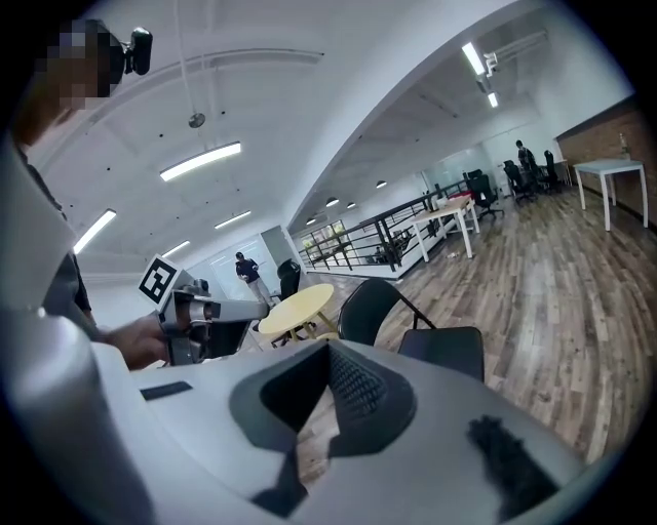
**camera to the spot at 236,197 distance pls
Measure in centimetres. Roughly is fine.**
460 centimetres

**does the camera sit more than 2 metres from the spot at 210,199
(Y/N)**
Y

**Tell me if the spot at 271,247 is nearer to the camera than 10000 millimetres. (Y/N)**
Y

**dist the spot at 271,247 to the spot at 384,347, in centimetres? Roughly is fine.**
519 centimetres

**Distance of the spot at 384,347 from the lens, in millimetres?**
1191 millimetres

